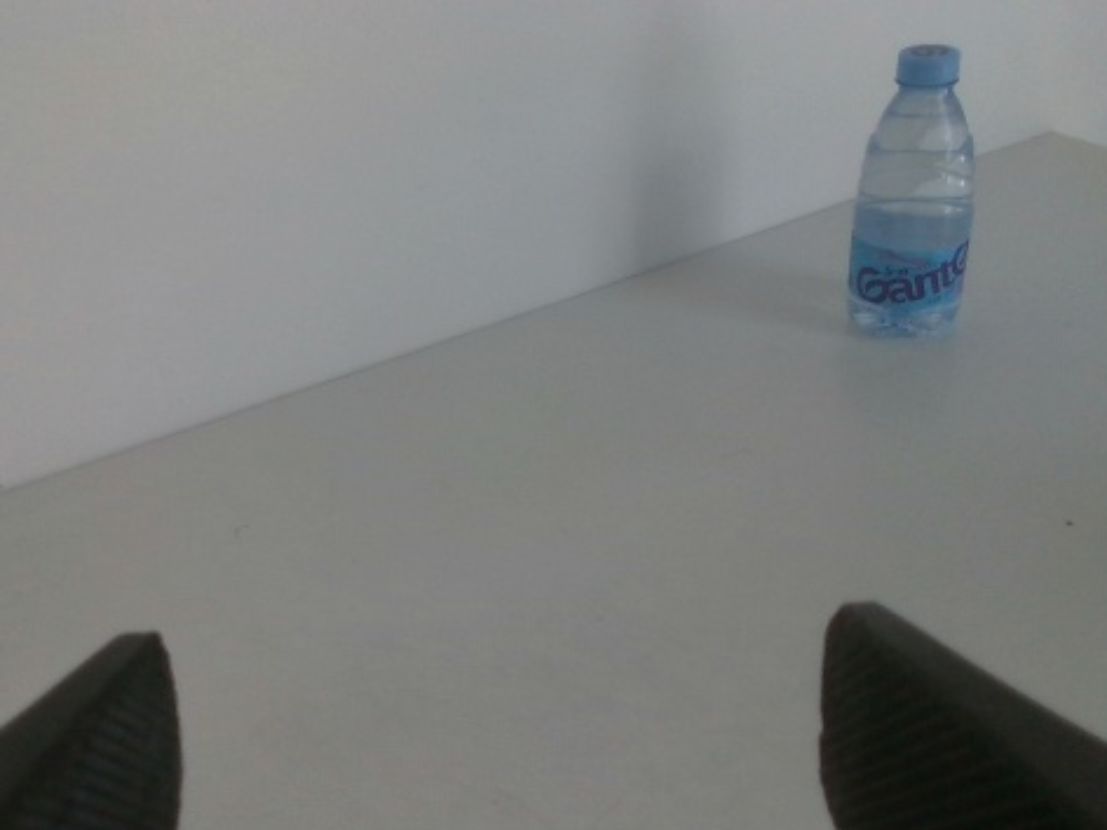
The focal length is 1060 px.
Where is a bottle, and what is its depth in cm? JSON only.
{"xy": [911, 230], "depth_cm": 61.3}
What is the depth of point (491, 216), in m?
0.691
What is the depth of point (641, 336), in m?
0.692
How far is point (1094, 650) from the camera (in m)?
0.432
